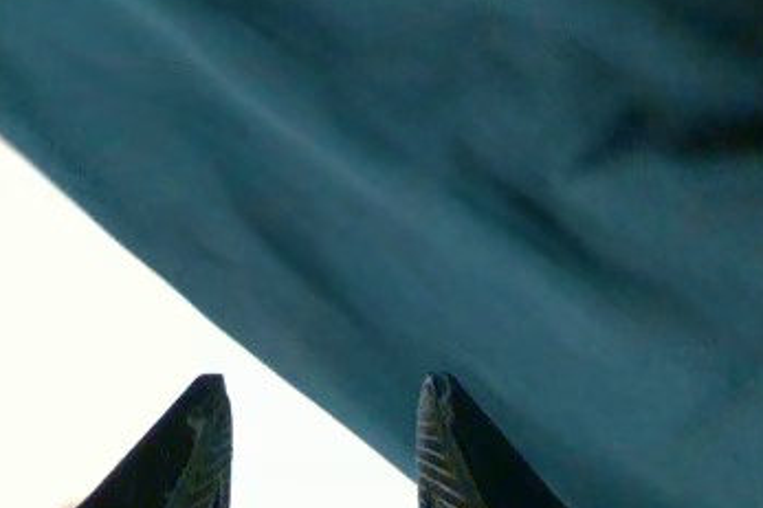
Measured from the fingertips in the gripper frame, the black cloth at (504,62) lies 4 centimetres right, 2 centimetres up and 9 centimetres forward.
